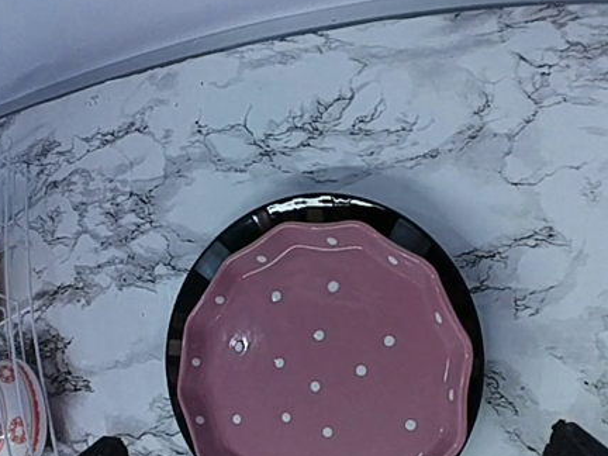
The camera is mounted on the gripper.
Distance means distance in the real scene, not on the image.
**Distance of pixel (13,399) relative to pixel (104,193)? A rough figure will do. Use a full sentence.**
The estimated distance from pixel (13,399) to pixel (104,193) is 22 cm.

**Determine whether pixel (20,438) or pixel (76,258) is closer to the camera. Use a full sentence.**
Of pixel (20,438) and pixel (76,258), the lower depth value goes to pixel (20,438).

**camera to pixel (104,193) distance pls
A rough figure will do. Use a full sentence.**
Relative to the camera, pixel (104,193) sits at a depth of 45 cm.

**Tell me how far into the scene pixel (366,142) sits, measured from the camera. A rough figure will do. Use a full sentence.**
From the viewpoint of this photo, pixel (366,142) is 35 cm away.

**Depth estimate for pixel (483,59), please. A rough figure will do. Use a full sentence.**
The estimated depth of pixel (483,59) from the camera is 32 cm.

**Tell me if pixel (13,399) is beyond 20 cm from the camera.**
yes

**Kindly provide the distance between pixel (20,438) and pixel (325,230). A rough figure will do. Use a full sentence.**
distance from pixel (20,438) to pixel (325,230) is roughly 34 cm

**Not the pixel distance, the real one: how far is pixel (483,59) from pixel (76,258)? A rough figure will do. Use a full sentence.**
The distance from pixel (483,59) to pixel (76,258) is 41 cm.

